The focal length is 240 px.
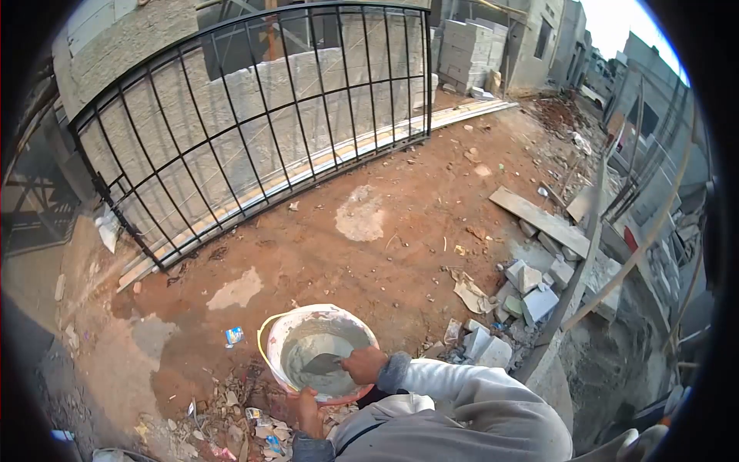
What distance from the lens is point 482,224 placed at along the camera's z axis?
192.3cm

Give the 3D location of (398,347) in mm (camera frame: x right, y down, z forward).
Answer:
(234, 688, 1368)

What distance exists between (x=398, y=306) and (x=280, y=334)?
1070 millimetres

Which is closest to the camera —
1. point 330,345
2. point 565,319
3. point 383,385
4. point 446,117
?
point 383,385

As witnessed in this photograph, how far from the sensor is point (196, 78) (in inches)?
40.21

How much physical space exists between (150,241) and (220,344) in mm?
1209

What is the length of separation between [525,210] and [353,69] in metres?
2.11

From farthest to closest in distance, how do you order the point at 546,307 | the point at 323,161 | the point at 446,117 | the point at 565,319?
the point at 446,117 → the point at 323,161 → the point at 546,307 → the point at 565,319

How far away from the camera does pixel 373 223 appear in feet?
6.00

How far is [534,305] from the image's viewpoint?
4.424 feet

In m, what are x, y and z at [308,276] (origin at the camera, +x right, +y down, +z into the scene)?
(-0.370, 0.268, 1.597)

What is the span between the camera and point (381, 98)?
6.887 ft

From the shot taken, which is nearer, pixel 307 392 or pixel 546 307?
pixel 307 392

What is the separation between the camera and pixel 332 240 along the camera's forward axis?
178.2cm

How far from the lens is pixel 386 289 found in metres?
1.57

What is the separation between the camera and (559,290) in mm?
1469

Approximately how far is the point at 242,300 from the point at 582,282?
261.7 cm

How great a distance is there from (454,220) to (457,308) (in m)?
0.77

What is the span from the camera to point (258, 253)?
5.581 ft

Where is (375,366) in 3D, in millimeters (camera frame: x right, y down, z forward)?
(29, 277, 457)

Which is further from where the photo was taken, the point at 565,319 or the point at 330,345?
the point at 565,319

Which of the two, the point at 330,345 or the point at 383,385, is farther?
the point at 330,345

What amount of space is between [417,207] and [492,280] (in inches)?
33.75
